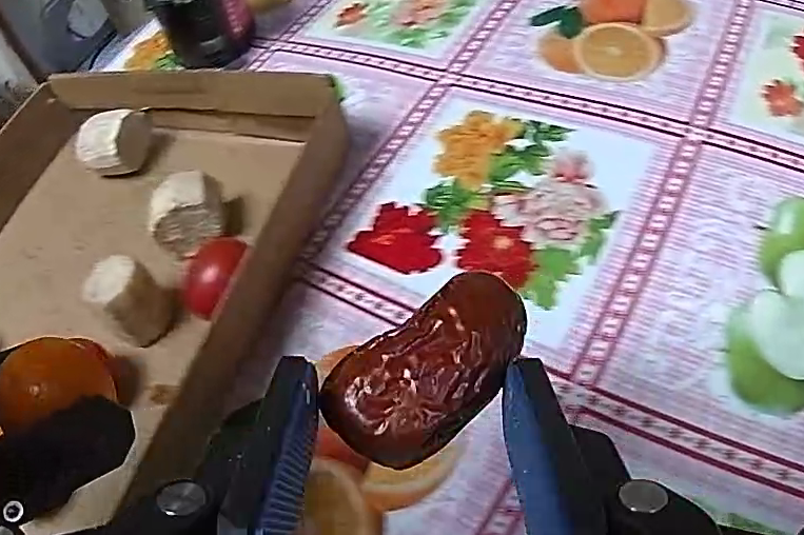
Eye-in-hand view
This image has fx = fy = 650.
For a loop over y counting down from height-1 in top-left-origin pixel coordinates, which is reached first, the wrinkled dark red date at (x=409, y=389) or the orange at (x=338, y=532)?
the orange

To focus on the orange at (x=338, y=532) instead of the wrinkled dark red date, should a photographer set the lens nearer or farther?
farther

